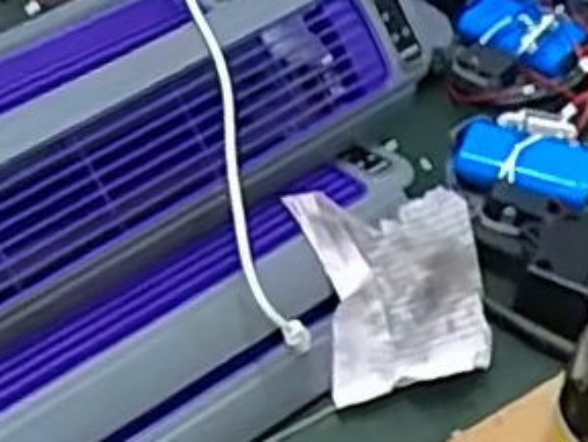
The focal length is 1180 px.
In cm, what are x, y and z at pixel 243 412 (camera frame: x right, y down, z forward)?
(-2.1, 8.0, 49.1)

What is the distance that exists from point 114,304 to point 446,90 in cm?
26.8

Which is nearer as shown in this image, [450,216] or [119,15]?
[450,216]

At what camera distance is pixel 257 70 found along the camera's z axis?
0.507m

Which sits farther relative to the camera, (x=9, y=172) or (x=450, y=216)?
(x=450, y=216)

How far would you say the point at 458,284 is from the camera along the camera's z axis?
1.673 ft

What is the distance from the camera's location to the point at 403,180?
0.537 metres

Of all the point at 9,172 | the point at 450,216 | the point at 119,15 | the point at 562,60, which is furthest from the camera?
the point at 562,60

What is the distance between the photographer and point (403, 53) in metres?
0.534

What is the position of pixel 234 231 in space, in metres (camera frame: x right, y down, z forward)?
(-0.025, 0.004, 0.501)

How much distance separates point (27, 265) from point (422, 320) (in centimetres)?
17.1

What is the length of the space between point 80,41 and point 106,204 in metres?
0.100

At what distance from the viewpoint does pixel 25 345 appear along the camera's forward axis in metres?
0.457

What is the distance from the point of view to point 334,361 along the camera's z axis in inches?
20.02

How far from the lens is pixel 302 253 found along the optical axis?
19.96 inches

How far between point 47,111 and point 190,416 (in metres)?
0.137

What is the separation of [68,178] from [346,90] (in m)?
0.137

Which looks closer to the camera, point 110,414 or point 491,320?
point 110,414

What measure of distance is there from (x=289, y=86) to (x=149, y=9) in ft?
0.276

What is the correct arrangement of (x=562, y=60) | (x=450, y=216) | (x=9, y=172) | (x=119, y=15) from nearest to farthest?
(x=9, y=172)
(x=450, y=216)
(x=119, y=15)
(x=562, y=60)

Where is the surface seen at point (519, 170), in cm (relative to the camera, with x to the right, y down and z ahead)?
(10.9, -2.4, 57.6)

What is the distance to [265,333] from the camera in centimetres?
48.9

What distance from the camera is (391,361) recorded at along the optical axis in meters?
0.514
